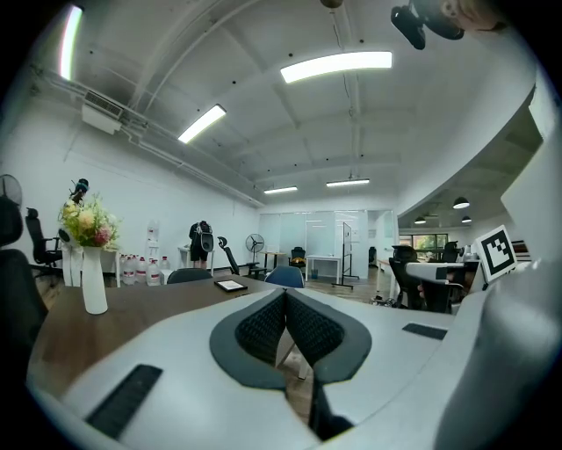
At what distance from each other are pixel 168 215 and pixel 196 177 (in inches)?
52.59

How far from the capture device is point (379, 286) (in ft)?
8.98

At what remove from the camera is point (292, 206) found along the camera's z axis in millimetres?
5237

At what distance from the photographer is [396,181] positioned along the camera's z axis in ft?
12.33

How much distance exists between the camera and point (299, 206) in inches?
201.73

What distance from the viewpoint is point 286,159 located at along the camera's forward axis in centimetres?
395.5

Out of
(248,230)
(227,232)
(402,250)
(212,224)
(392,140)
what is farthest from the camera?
(248,230)

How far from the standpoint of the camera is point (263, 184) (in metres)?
5.35

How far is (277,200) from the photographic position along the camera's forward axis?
5.59m

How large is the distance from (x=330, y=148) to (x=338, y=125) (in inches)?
34.91

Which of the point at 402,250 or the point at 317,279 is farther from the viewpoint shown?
the point at 317,279

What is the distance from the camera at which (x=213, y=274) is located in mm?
3318

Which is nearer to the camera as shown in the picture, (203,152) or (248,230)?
(203,152)

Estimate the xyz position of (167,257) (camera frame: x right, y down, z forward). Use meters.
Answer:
(-2.782, 0.824, 2.598)

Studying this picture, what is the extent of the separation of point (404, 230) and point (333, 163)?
368.1cm

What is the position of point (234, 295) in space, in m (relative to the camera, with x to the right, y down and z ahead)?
(-0.260, 0.399, 0.666)

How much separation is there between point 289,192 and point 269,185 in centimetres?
89.3

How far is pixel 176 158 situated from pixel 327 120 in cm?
342.7

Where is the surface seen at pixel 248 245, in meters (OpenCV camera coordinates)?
(-1.330, 0.854, 5.140)

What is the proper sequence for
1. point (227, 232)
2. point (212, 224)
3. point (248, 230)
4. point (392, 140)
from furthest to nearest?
1. point (248, 230)
2. point (227, 232)
3. point (212, 224)
4. point (392, 140)

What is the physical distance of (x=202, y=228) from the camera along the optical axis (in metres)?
2.67

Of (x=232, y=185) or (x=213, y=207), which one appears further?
(x=232, y=185)

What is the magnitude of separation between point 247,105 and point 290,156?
1997 millimetres
